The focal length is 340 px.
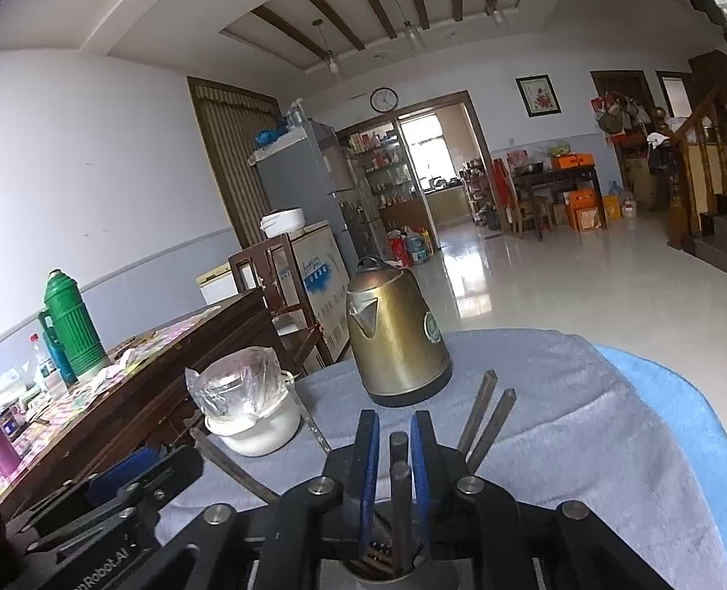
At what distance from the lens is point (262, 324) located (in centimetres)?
96.9

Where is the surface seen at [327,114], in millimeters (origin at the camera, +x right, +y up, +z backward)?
(-526, 2458, -4165)

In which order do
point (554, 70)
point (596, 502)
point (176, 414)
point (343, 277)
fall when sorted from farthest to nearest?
point (554, 70) → point (343, 277) → point (176, 414) → point (596, 502)

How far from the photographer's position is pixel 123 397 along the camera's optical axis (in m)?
0.51

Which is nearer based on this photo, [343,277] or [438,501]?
[438,501]

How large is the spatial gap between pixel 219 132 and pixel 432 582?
3110mm

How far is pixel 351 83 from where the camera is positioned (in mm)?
3932

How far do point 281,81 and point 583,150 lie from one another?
378.0 centimetres

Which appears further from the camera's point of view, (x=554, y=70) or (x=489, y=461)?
(x=554, y=70)

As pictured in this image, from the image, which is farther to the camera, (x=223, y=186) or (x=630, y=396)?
(x=223, y=186)

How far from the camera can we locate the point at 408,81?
378.4cm

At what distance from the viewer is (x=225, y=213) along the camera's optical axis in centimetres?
240.5

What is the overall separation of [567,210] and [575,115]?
138.0 cm

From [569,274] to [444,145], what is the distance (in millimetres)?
2760

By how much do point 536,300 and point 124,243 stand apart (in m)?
2.53

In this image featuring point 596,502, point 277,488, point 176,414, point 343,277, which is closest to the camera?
point 596,502

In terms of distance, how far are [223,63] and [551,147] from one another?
12.541ft

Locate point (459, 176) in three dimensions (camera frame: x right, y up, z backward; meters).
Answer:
(1.279, 1.659, -4.371)

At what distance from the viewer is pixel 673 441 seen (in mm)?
220

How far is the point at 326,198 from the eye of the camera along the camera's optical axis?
2806 millimetres

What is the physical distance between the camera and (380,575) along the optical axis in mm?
174

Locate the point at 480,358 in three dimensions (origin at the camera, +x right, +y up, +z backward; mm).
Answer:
(204, -111, -567)

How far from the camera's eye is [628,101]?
3.01 m
